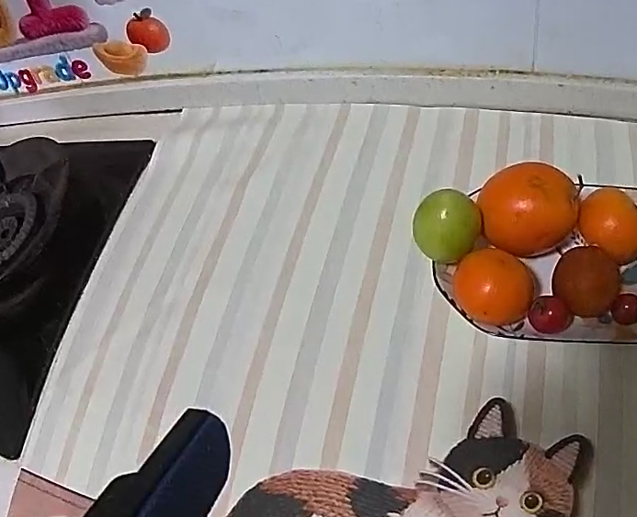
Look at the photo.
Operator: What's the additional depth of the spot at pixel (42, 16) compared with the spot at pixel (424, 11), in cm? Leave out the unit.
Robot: 12.2
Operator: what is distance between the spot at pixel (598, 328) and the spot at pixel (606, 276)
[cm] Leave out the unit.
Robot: 4.5
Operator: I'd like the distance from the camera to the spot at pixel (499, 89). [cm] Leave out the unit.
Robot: 54.4
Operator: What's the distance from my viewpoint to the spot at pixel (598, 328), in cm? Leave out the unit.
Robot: 39.0
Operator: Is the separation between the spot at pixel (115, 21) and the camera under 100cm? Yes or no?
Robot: Yes.
